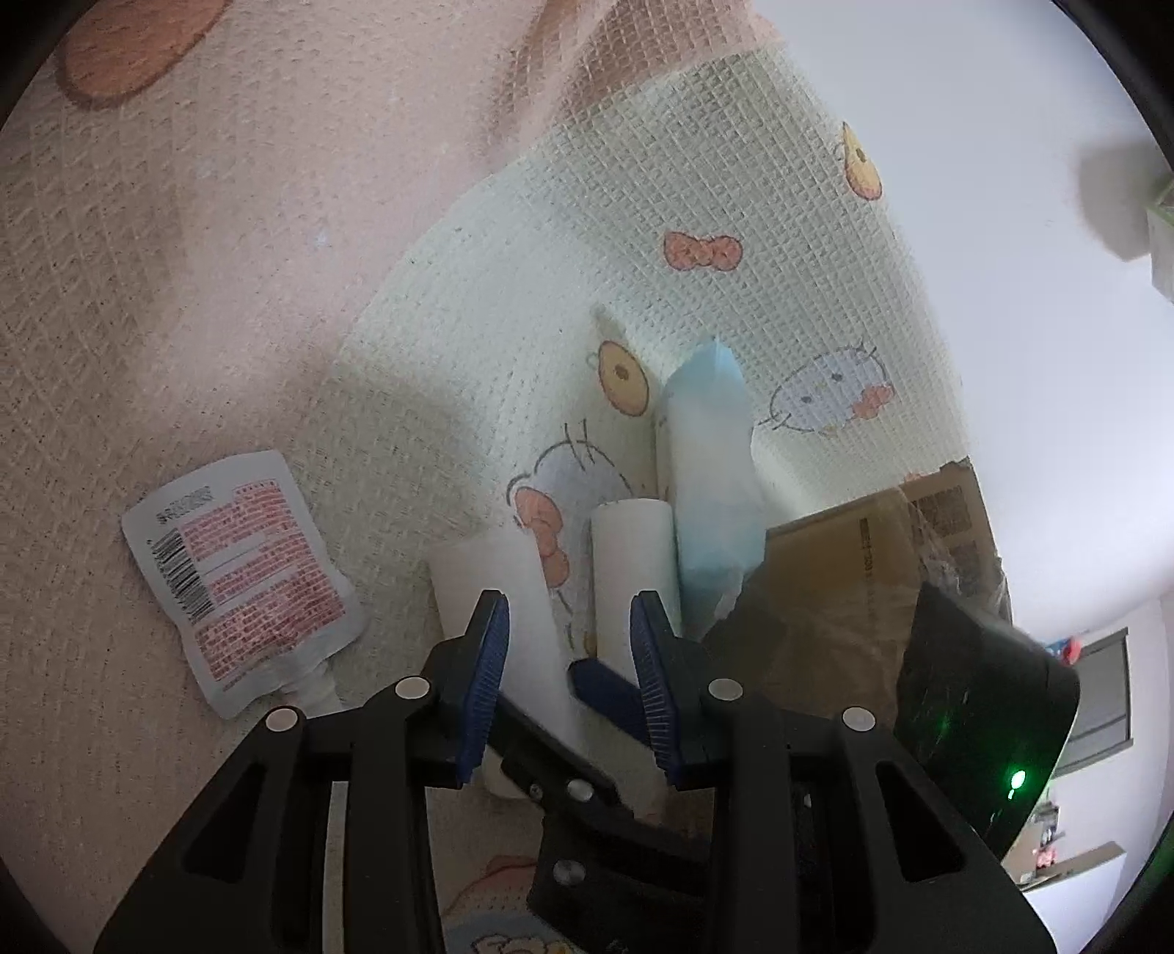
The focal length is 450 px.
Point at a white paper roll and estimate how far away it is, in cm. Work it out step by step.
Location: (633, 541)
Edge pixels: (594, 593), (678, 589)
Size in the image = sqrt((678 - 594)**2 + (593 - 589)**2) = 84 px
Real size ~ 4.3 cm
Distance from the camera = focal length * real size / size in the image = 450 * 4.3 / 84 = 23.0 cm
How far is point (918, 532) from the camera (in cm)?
19.8
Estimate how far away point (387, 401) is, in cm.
17.6
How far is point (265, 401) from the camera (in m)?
0.134
